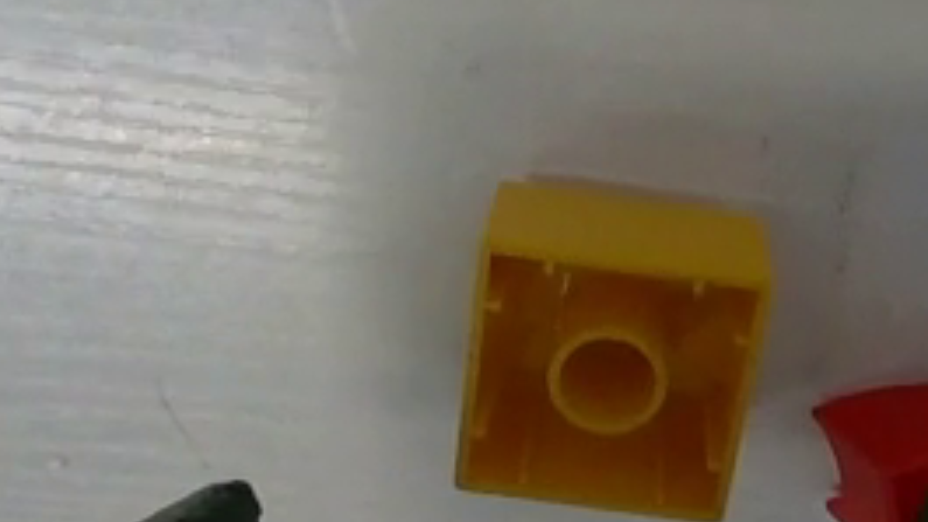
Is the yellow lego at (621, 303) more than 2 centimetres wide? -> Yes.
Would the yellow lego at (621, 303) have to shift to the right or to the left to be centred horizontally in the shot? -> Left.
